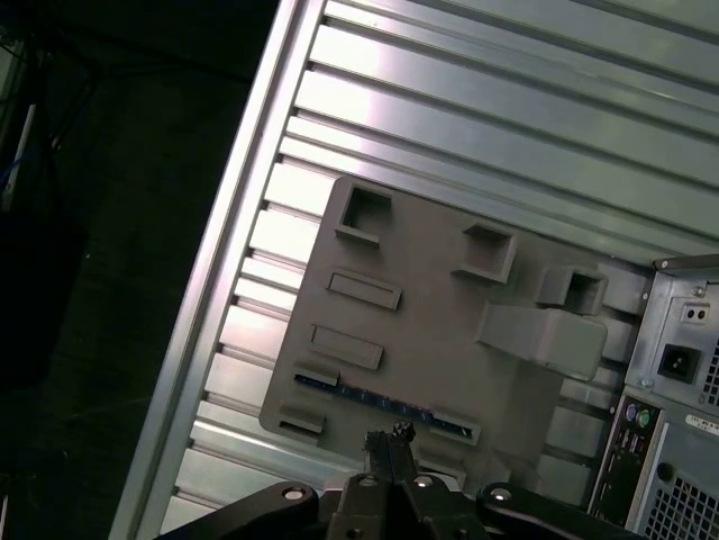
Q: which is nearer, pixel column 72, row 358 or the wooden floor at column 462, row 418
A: no wooden floor visible
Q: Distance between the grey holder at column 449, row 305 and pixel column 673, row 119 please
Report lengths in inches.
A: 9.4
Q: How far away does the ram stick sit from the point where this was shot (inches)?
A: 13.0
